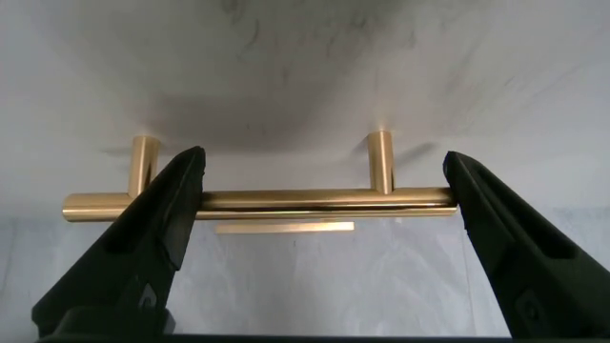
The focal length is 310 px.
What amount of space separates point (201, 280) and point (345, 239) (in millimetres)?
245

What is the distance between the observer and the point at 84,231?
0.527m

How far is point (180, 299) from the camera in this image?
49.9 centimetres

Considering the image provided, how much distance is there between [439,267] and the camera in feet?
1.676

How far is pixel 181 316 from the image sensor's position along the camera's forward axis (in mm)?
496

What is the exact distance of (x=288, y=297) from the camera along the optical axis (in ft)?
1.650

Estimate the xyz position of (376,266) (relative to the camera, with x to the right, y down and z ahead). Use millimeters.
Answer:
(123, 159, 513)

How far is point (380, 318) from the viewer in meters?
0.495

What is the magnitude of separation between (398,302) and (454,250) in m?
0.127

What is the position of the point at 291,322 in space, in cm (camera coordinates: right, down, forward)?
(-1.7, 24.3, 49.5)

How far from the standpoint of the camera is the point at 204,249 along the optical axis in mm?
519

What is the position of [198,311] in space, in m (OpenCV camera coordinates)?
(-0.165, 0.227, 0.499)

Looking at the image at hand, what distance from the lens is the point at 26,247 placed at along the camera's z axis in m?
0.526

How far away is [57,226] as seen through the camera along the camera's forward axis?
532mm

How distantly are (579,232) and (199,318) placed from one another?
2.109ft

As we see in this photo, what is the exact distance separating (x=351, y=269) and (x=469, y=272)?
0.634 feet

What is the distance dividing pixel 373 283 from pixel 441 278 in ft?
0.369

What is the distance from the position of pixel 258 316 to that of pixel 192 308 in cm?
10.8
